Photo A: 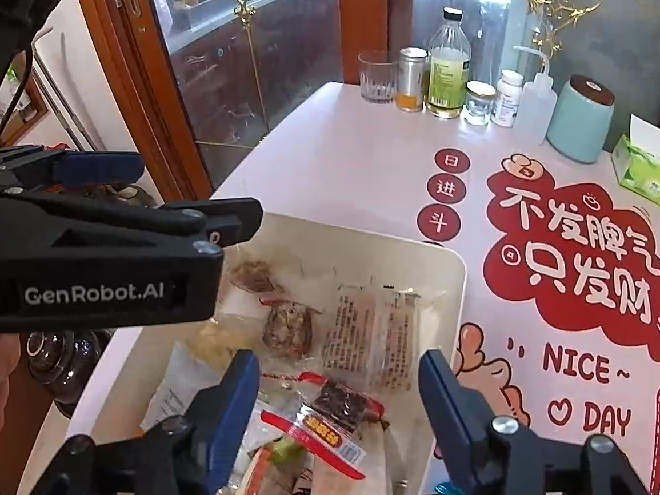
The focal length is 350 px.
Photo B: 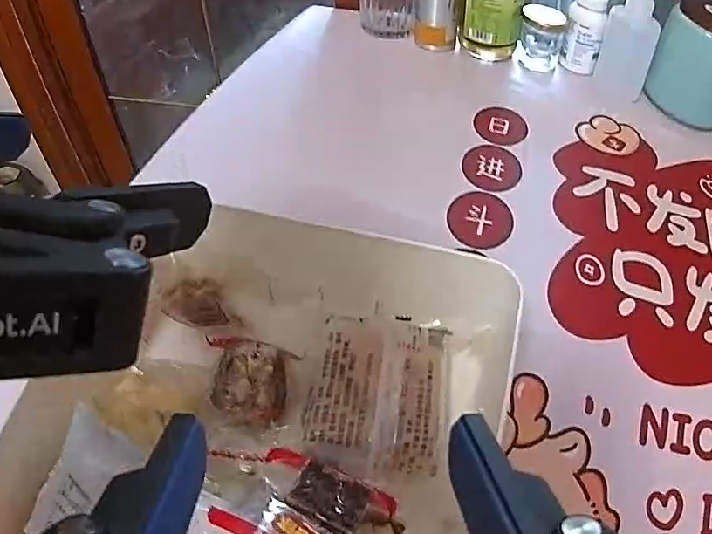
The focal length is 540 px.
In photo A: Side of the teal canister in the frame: right.
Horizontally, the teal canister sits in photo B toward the right.
